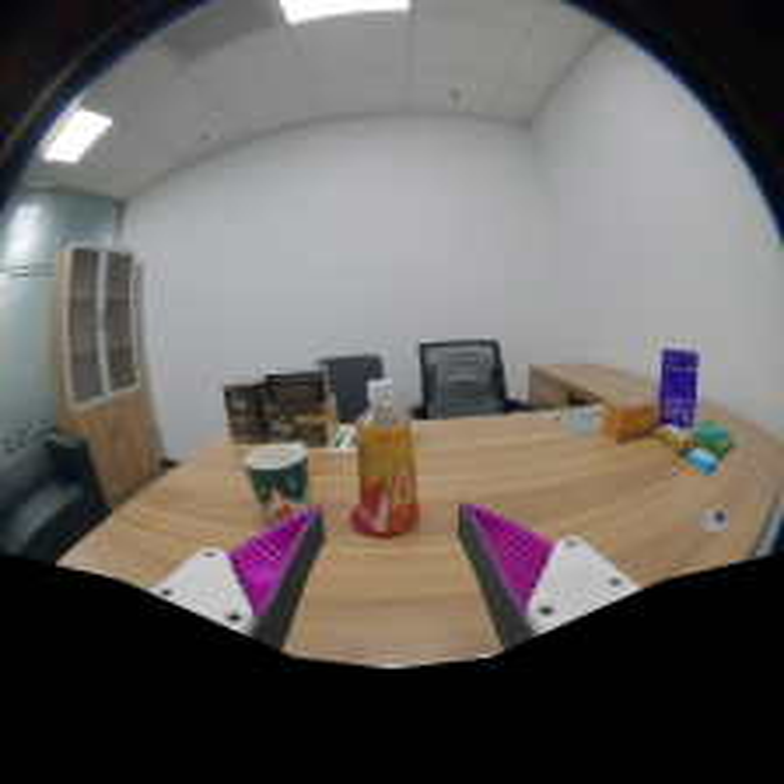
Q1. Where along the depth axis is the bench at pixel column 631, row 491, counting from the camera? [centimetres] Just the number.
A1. 34.5

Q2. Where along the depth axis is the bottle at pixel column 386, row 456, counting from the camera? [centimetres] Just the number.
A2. 33.4

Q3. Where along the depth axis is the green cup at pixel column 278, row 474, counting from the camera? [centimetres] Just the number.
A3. 34.9

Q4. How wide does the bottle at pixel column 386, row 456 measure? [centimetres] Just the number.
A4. 6.4

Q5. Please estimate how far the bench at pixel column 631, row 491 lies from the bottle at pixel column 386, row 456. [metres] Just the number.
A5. 0.389

